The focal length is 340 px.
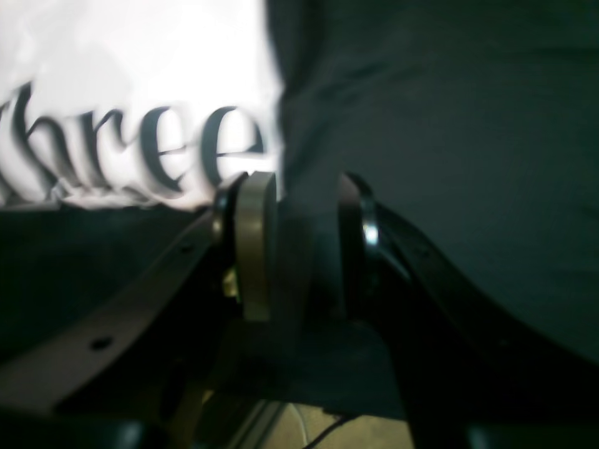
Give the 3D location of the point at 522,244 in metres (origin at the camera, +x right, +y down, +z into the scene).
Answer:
(0.120, 0.011, 0.181)

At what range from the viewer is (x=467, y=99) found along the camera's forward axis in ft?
0.60

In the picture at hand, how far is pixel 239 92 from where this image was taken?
8.33 inches

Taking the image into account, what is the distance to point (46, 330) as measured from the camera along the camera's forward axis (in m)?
0.30

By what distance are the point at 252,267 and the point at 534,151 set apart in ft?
0.55

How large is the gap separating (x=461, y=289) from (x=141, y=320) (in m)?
0.06

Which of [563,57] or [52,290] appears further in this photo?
[52,290]

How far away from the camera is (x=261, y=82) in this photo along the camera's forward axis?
0.684 feet

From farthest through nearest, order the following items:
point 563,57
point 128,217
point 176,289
point 128,217 > point 563,57 > point 176,289

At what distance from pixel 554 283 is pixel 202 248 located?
0.19 m

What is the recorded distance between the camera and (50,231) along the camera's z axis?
0.28 m

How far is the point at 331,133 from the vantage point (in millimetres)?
205

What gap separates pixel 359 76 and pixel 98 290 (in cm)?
25.2

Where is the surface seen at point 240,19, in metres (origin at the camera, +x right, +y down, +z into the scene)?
(-0.036, -0.124, 0.207)

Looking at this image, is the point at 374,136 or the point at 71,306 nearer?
the point at 374,136

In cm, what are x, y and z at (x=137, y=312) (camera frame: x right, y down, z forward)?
(-3.0, 1.6, 6.4)

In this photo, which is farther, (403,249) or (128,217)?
(128,217)

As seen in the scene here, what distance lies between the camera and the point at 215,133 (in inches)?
8.60

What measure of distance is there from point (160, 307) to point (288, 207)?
157mm

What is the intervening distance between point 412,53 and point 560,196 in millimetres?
109

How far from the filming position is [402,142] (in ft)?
0.64

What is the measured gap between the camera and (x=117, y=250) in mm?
265

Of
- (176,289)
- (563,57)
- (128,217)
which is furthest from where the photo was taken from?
(128,217)
